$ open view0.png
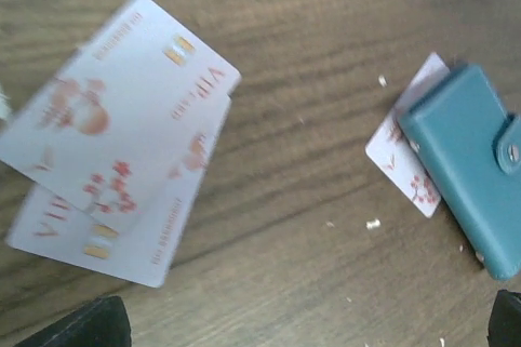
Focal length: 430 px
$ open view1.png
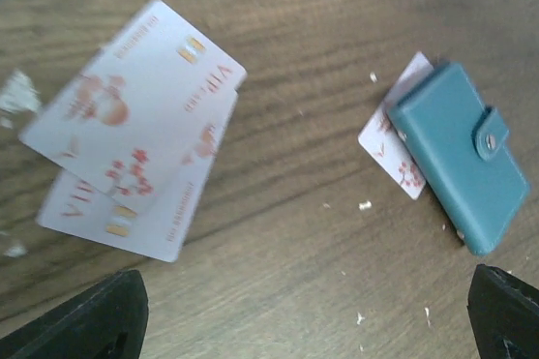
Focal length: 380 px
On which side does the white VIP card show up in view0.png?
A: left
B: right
A

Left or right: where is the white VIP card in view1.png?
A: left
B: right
A

